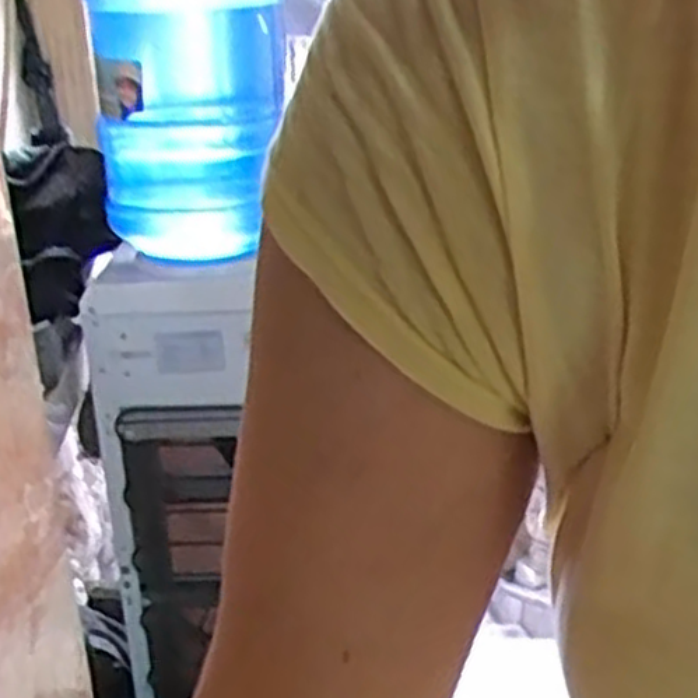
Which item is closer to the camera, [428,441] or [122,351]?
[428,441]

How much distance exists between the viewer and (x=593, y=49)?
21.6cm

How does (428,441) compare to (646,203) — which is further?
(428,441)

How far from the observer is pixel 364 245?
0.789ft

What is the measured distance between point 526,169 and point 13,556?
72.5cm

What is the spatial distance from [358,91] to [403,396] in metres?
0.076

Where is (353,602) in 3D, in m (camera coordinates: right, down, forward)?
(0.001, 0.069, 0.267)

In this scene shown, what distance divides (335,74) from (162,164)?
0.991 meters

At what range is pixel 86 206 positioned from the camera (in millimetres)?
1498

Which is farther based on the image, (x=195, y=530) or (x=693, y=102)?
(x=195, y=530)

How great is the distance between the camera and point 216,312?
132.7 cm

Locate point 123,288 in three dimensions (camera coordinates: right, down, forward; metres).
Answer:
(-0.308, -0.082, 1.352)

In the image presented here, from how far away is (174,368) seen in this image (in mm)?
1320

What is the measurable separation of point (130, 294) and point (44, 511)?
504mm

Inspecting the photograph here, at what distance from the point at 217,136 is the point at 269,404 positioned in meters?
0.895

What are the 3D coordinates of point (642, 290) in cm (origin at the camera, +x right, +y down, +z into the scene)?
(6.6, -1.3, 22.5)

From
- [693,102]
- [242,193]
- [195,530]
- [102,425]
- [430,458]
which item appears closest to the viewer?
[693,102]

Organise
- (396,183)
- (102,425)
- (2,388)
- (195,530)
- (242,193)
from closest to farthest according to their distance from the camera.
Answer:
1. (396,183)
2. (2,388)
3. (242,193)
4. (102,425)
5. (195,530)

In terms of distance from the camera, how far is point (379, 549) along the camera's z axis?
26.4 centimetres

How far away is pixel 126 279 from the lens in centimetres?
136.6

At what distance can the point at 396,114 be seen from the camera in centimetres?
23.2

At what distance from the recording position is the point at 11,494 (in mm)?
832

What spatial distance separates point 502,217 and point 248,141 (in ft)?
3.194
